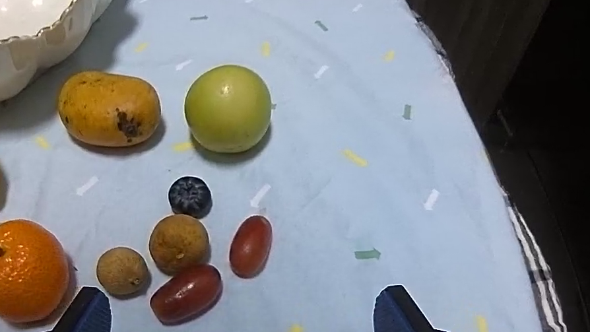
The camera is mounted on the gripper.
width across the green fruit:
4.5 cm
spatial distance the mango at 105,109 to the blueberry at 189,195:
6.6 cm
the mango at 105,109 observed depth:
20.8 cm
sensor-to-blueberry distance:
20.0 cm
